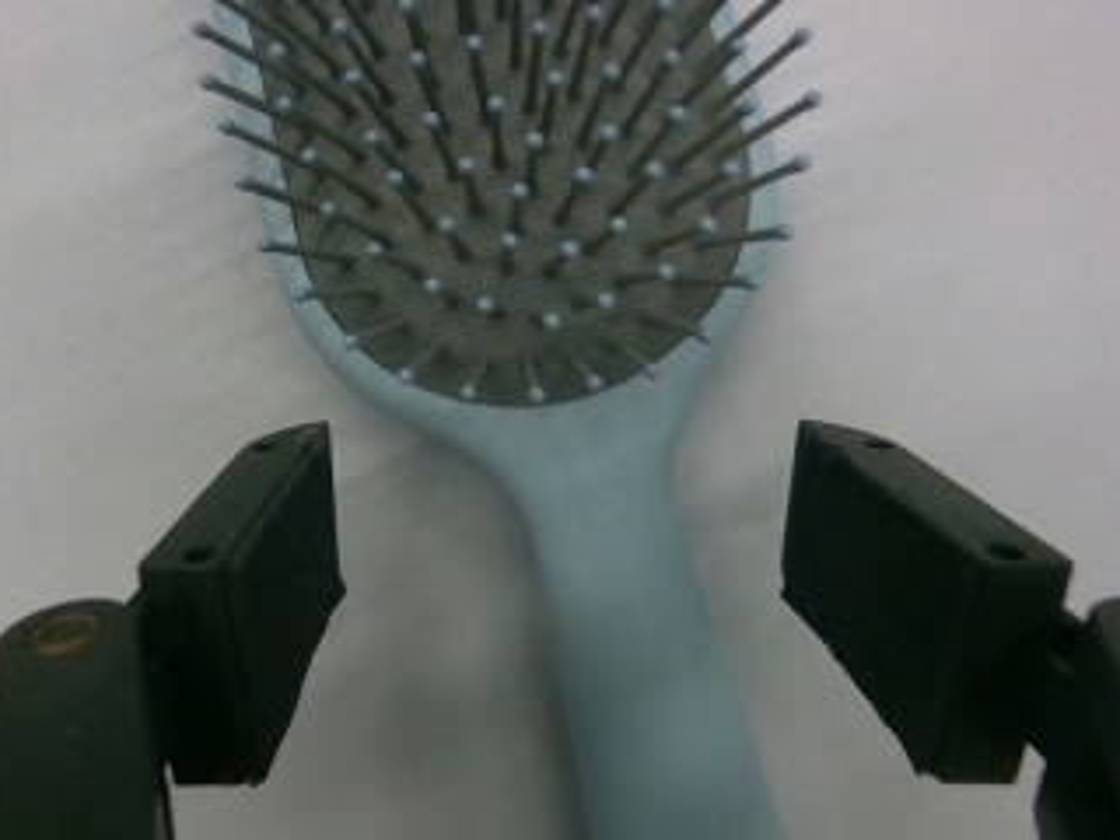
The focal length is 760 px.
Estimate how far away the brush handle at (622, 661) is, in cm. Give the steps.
Physical size ~ 1.9 cm
Edge pixels: (561, 675), (715, 640)
Apparent size = sqrt((715 - 561)**2 + (675 - 640)**2) = 158 px
Depth = focal length * physical size / apparent size = 760 * 1.9 / 158 = 9.1 cm
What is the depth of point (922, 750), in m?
0.07
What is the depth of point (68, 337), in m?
0.12
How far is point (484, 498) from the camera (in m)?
0.12
